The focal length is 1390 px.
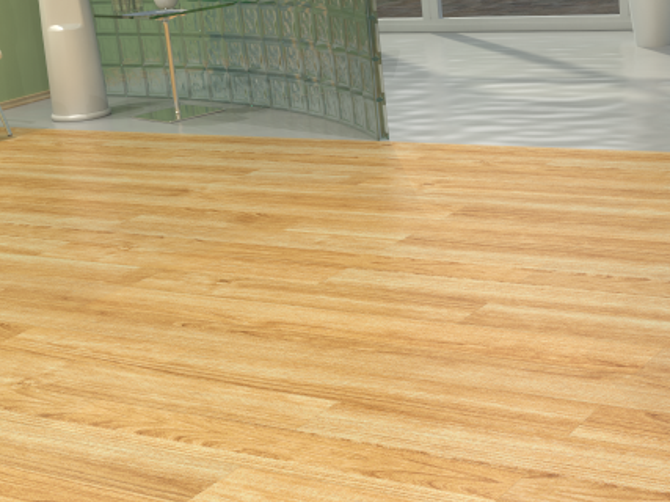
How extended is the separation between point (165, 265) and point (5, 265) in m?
0.66

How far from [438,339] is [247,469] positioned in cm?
91

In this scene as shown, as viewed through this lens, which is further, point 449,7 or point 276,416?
point 449,7

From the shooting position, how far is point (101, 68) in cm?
835

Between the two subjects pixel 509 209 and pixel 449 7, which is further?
pixel 449 7

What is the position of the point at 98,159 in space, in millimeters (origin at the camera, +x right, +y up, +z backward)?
(-1187, 463, -7106)

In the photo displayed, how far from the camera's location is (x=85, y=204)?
20.2 feet

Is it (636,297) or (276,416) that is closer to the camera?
(276,416)

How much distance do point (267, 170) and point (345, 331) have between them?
7.87 ft

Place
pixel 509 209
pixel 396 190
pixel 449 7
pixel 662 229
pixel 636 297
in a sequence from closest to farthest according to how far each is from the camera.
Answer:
1. pixel 636 297
2. pixel 662 229
3. pixel 509 209
4. pixel 396 190
5. pixel 449 7

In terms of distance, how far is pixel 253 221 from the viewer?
18.2 feet

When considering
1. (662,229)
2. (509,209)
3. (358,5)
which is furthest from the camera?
(358,5)

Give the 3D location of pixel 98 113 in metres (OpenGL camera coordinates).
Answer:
(-1.39, 0.81, -8.30)

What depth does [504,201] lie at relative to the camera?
5.44 meters

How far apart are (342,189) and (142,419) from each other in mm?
2433

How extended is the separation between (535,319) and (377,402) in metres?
0.71

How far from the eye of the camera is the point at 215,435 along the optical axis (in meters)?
3.51

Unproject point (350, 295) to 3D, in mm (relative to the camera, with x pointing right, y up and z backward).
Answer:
(52, -144, -4489)

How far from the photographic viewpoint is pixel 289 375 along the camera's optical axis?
12.7 ft

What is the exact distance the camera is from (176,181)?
6421 mm

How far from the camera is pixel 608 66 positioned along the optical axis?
8.31m

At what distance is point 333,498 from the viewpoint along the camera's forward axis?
3.09 metres

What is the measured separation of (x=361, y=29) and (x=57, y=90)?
2.28 m
